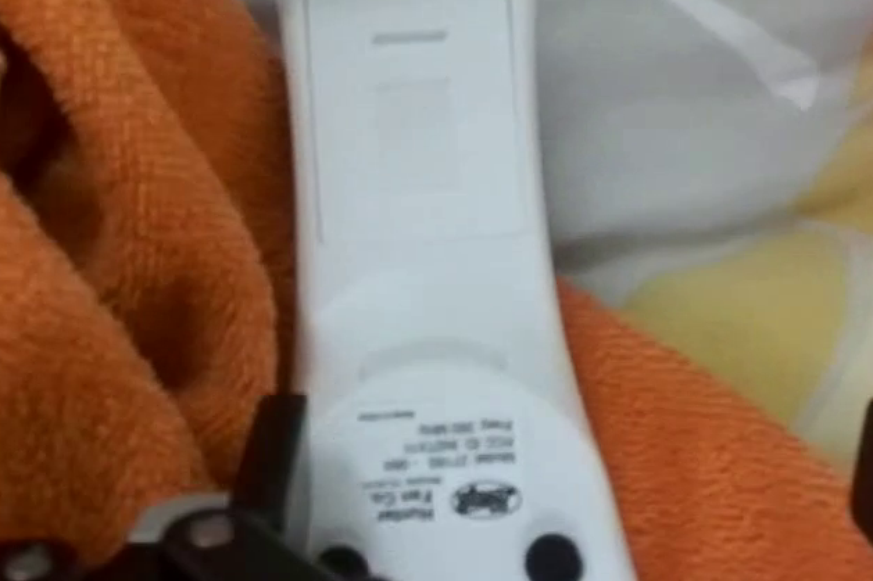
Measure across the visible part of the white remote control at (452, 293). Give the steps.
Real size ≈ 4.4 cm
Opposite edges: (299, 319), (553, 277)
Size in pixels = √((553 - 299)² + (319 - 277)²) = 257 px
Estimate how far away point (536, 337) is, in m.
0.171
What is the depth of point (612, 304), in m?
0.199
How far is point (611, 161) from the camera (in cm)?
20.1
